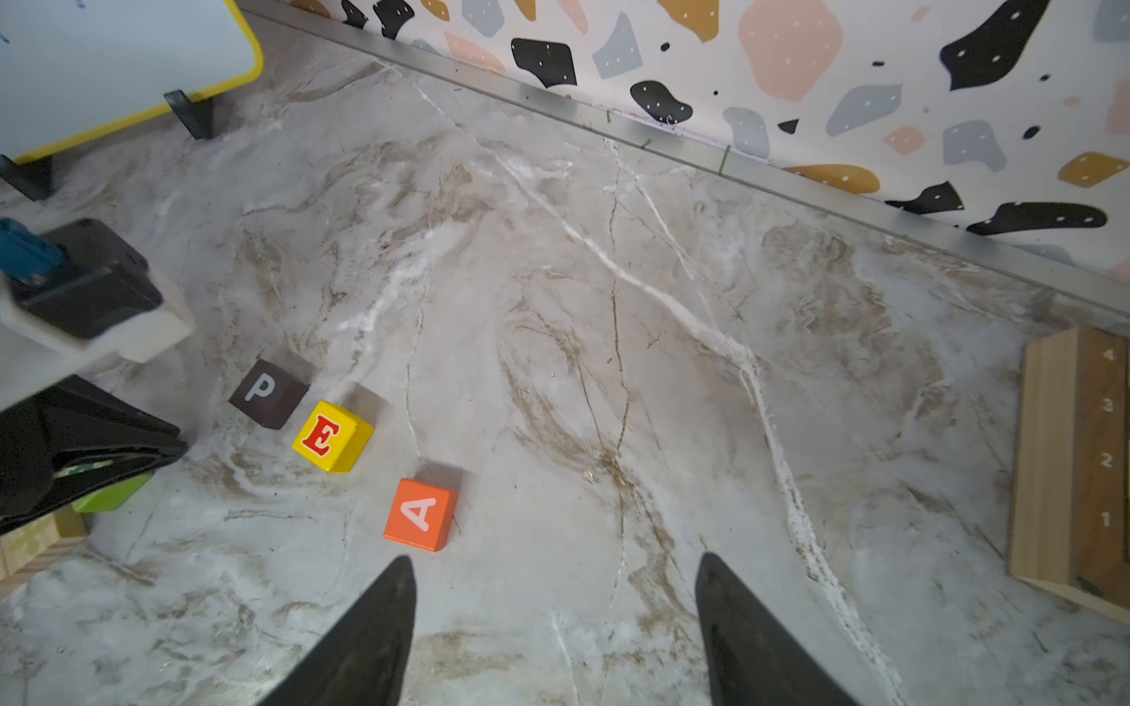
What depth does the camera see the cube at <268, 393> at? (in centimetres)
The camera is 23.6 cm from the cube at <268, 393>.
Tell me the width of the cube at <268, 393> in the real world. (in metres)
About 0.034 m.
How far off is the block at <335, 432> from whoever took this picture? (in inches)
8.7 in or so.
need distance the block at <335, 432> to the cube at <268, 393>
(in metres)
That's roughly 0.054 m.
